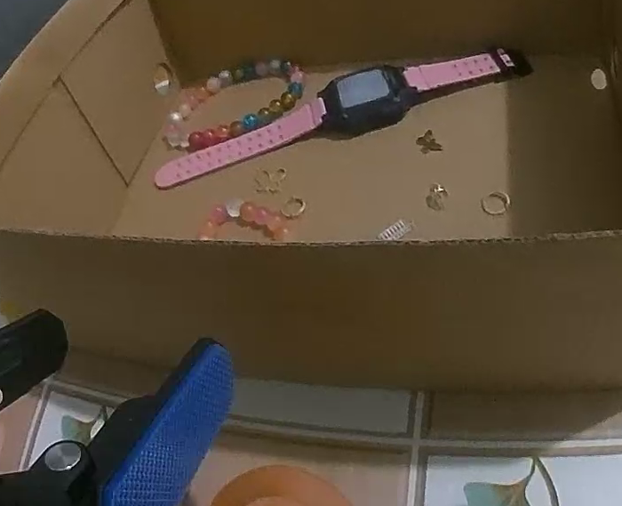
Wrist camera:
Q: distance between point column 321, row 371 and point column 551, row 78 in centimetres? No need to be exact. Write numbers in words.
twenty-one centimetres

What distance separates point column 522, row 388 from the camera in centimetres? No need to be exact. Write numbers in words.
nineteen centimetres

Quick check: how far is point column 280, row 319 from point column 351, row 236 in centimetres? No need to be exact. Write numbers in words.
ten centimetres

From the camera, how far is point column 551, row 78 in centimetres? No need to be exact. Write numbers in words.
twenty-nine centimetres

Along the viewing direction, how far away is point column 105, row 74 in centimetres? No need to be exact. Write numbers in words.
thirty-one centimetres

